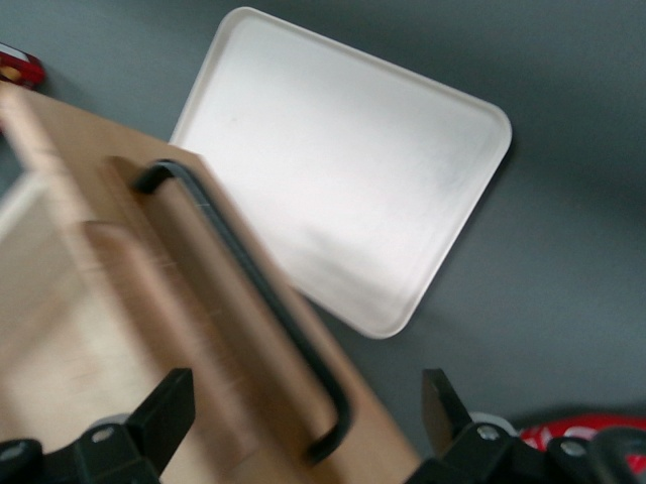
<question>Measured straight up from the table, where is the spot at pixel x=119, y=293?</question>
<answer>About 299 mm</answer>
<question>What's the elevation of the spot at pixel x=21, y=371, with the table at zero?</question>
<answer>About 212 mm</answer>
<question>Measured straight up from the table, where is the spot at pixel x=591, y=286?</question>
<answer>About 0 mm</answer>
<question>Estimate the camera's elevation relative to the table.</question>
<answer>About 423 mm</answer>
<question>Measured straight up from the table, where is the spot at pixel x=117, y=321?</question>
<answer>About 305 mm</answer>
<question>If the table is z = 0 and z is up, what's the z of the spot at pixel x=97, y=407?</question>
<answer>About 215 mm</answer>
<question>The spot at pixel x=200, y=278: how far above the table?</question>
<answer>About 252 mm</answer>
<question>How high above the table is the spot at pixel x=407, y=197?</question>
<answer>About 0 mm</answer>
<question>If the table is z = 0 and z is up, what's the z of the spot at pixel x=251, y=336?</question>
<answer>About 251 mm</answer>
